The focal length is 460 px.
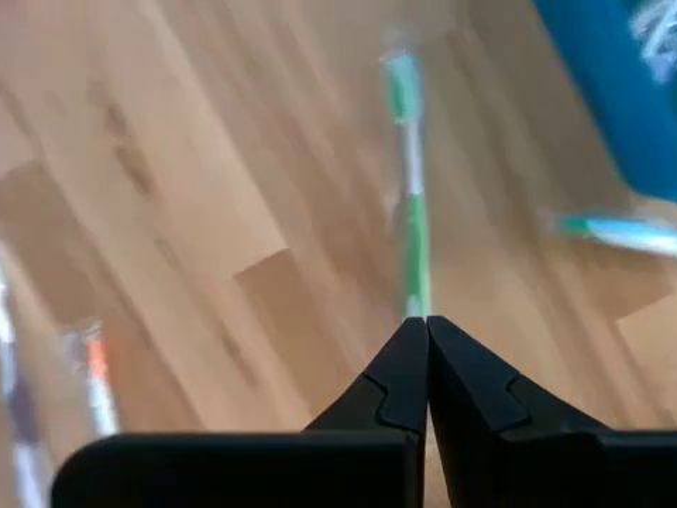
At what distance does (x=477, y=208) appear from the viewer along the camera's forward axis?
0.220 meters

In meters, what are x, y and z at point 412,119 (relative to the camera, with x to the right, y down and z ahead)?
(0.037, -0.066, 0.221)

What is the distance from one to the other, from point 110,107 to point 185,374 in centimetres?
13.9

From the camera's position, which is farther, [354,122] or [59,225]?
[59,225]

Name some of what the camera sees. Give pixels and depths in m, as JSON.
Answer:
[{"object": "green-handled toothbrush", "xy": [413, 212], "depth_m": 0.224}]

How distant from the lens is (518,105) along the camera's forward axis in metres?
0.214

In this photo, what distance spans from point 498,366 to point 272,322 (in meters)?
0.174

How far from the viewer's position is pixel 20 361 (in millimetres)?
256

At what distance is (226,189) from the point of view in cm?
23.5

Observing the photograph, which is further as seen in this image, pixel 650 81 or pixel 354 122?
pixel 354 122

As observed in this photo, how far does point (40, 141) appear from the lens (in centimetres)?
24.5

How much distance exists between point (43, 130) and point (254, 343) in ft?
0.494

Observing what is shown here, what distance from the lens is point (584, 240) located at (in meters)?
0.215

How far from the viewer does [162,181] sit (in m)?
0.239

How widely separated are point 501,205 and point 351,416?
0.182 metres

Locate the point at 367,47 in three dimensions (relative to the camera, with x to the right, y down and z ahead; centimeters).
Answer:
(1.4, -10.1, 22.1)

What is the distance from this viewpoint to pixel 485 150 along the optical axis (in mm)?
218

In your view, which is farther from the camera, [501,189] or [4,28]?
[4,28]
